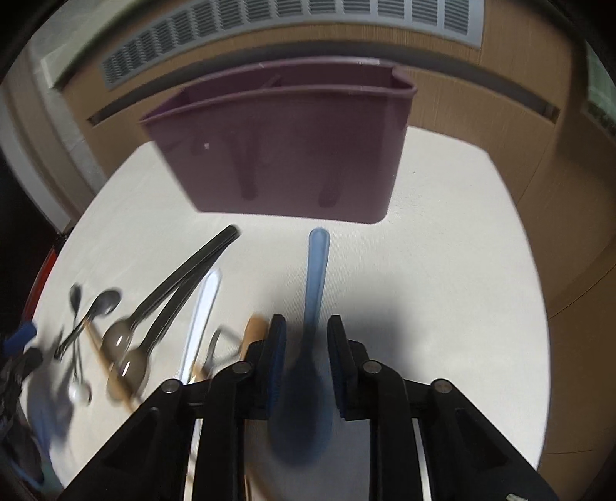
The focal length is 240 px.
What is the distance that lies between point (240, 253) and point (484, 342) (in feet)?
0.61

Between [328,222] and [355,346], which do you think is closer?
[355,346]

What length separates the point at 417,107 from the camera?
230 mm

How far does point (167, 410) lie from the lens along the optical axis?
54 mm

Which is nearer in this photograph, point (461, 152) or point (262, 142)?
point (262, 142)

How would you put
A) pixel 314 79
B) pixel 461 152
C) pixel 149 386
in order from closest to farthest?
pixel 149 386 → pixel 314 79 → pixel 461 152

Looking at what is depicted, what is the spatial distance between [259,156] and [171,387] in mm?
134

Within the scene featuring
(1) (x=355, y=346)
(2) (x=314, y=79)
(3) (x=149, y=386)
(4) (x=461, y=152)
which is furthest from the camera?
(4) (x=461, y=152)

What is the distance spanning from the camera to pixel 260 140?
12.7 centimetres

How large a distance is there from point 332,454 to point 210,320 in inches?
4.48

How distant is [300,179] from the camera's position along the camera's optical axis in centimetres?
15.0

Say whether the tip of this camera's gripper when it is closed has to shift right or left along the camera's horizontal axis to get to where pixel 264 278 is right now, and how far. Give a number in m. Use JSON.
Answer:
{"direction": "left", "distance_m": 0.030}

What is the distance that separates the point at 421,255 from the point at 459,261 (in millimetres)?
32

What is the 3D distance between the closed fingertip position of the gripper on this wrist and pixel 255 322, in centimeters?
3.5

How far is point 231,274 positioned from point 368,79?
18.1 cm

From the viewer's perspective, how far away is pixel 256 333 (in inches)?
5.35

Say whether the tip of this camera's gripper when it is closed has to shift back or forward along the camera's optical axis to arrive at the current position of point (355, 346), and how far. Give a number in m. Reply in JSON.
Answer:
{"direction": "back", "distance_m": 0.034}

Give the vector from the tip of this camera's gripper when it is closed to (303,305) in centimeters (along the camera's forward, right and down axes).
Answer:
(1.9, -0.3, -0.9)

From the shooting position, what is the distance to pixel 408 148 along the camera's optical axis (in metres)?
0.23

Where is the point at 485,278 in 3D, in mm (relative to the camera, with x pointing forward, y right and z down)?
(141, 134, 13)

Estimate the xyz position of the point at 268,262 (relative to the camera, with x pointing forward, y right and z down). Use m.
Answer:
(0.168, -0.027, 0.001)

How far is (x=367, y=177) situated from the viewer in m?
0.14

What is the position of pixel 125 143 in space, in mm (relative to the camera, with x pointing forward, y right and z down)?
(355, -395, -256)

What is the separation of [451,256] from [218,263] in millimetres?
176

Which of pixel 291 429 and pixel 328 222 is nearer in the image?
pixel 291 429

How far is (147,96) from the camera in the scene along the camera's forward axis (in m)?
0.27

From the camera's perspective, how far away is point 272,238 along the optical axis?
0.18 metres
